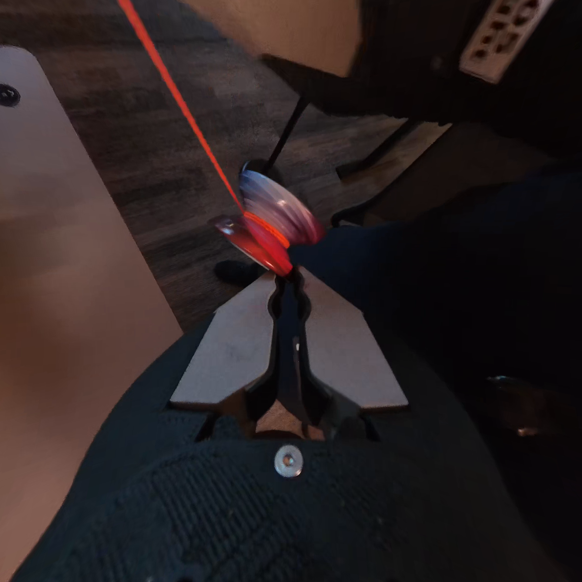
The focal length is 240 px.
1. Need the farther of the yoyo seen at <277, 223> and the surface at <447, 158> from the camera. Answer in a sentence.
As for the yoyo seen at <277, 223> and the surface at <447, 158>, the farther away is the surface at <447, 158>.
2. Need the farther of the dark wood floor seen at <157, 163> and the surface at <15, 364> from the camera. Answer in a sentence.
As for the dark wood floor seen at <157, 163> and the surface at <15, 364>, the farther away is the dark wood floor seen at <157, 163>.
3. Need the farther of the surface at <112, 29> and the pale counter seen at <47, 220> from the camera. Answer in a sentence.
As for the surface at <112, 29> and the pale counter seen at <47, 220>, the farther away is the surface at <112, 29>.
